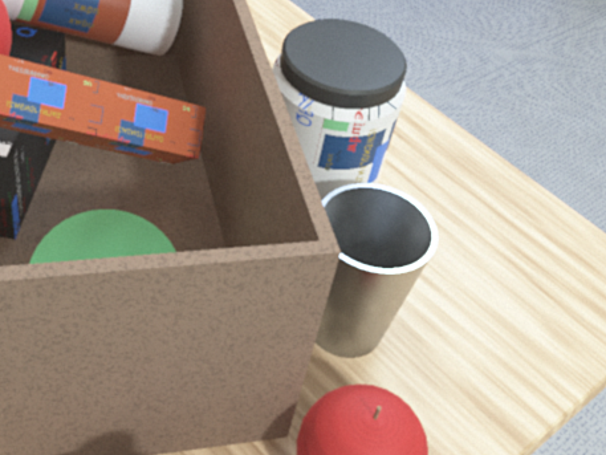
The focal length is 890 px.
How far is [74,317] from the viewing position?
1.342 ft

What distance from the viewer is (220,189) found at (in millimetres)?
641

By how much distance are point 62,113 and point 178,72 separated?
0.252 metres

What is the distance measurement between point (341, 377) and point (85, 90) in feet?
0.806

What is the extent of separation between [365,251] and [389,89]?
4.40 inches

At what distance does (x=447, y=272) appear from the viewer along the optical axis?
66.3cm

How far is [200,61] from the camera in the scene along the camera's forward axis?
679 millimetres

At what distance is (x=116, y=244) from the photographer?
580 mm

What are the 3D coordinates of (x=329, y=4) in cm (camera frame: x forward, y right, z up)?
(210.3, 6.3, 52.8)

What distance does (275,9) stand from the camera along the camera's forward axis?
34.37 inches

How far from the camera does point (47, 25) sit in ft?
2.096

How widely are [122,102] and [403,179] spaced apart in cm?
26.4

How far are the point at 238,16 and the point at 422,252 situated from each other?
7.35 inches

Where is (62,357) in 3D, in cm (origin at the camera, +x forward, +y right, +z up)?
(42.9, -11.8, -6.4)

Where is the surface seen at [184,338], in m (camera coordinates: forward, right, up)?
(0.443, -0.059, -0.056)

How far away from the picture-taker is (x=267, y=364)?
47.8 centimetres

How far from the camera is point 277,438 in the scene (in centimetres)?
54.2
